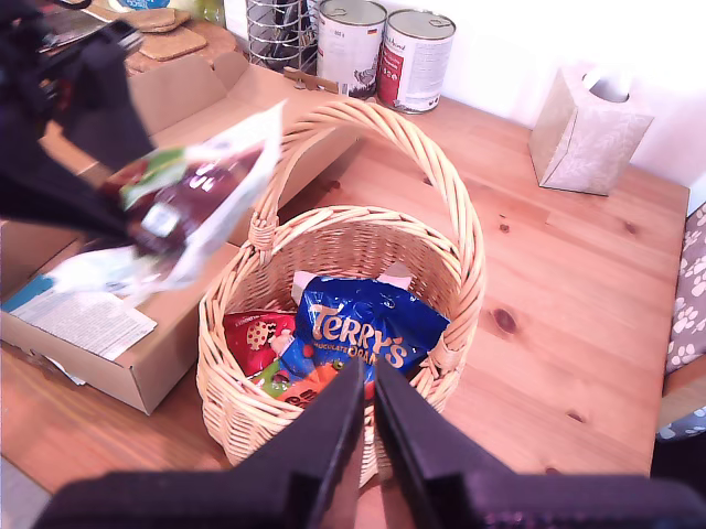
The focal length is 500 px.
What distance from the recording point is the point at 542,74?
0.72 meters

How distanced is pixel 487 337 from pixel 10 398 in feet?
1.36

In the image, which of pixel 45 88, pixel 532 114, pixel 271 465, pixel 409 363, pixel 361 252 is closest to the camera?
pixel 271 465

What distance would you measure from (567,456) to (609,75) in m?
0.46

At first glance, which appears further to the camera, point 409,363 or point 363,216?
point 363,216

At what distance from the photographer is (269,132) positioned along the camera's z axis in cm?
22.7

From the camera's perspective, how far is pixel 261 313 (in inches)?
15.45

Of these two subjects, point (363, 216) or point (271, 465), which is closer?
point (271, 465)

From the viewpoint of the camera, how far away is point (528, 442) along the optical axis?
1.383 ft

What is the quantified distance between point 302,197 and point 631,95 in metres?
0.42

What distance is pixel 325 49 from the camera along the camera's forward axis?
737 mm

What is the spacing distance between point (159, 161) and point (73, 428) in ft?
0.87

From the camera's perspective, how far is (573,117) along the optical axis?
597 millimetres

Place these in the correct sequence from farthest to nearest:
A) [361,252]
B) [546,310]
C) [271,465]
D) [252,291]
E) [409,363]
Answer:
[546,310] → [361,252] → [252,291] → [409,363] → [271,465]

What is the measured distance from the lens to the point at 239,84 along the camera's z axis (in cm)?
65.0

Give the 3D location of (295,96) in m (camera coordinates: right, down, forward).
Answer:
(-0.085, -0.221, 0.647)

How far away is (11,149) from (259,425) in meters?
0.19

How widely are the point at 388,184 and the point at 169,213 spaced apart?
451 millimetres

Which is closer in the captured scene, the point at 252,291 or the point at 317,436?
the point at 317,436

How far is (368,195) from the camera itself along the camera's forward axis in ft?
2.05

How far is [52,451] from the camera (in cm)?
37.1

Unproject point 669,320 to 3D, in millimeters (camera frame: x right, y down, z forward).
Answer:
(330, 56, 536)

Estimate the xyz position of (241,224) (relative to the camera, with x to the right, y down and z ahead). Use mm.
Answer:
(-119, -43, 497)
